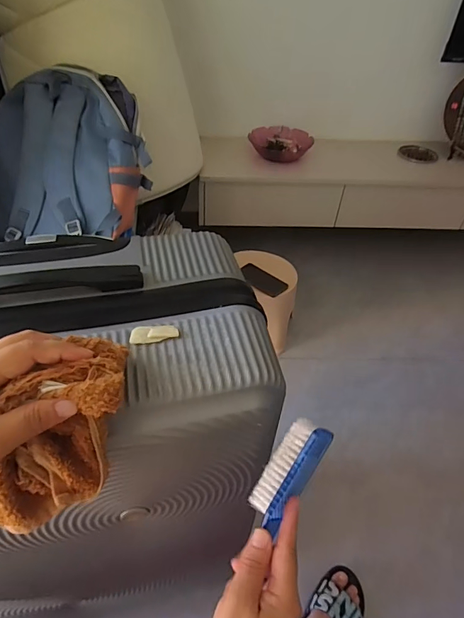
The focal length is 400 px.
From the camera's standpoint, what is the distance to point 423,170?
1703mm

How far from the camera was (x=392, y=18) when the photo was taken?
4.710ft

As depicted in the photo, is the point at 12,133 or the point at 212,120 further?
the point at 212,120

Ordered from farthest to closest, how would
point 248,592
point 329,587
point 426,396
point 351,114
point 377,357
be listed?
point 351,114 > point 377,357 > point 426,396 > point 329,587 > point 248,592

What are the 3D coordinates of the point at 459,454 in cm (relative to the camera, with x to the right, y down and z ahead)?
(63.9, 40.9, 113.5)

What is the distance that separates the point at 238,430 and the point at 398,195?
167.5 centimetres

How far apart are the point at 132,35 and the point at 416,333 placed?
1403 millimetres

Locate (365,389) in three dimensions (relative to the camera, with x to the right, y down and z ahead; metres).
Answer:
(0.440, 0.267, 1.327)

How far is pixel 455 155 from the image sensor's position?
1.66m

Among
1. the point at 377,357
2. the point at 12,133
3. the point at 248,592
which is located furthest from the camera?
the point at 377,357

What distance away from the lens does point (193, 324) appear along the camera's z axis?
1.289 ft

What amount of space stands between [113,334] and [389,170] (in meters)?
1.64

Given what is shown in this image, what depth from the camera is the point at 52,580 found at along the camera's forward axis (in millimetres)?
606

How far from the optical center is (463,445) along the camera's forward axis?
115.0cm

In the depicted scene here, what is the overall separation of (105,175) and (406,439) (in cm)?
109.4

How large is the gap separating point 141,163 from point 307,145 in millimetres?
803

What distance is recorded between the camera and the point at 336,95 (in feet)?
5.23

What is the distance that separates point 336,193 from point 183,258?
4.058ft

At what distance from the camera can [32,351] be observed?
0.27 m

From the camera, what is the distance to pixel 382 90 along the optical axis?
1.57 m

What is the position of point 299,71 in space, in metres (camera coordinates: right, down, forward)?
(0.259, -0.916, 1.544)

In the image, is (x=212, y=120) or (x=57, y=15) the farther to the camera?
(x=212, y=120)

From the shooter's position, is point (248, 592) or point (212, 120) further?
point (212, 120)
